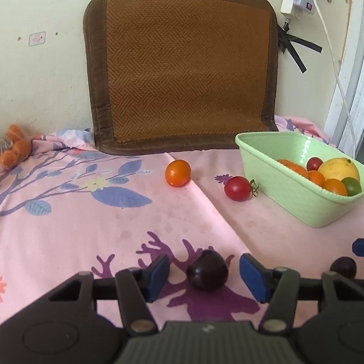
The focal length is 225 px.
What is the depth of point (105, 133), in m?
0.364
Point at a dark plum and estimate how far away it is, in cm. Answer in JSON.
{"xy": [208, 271], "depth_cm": 14.5}
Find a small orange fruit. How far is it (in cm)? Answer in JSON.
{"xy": [178, 173], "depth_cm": 24.5}
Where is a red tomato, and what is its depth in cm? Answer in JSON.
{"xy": [237, 189], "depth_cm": 23.8}
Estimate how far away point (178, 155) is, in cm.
33.9
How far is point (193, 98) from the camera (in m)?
0.396
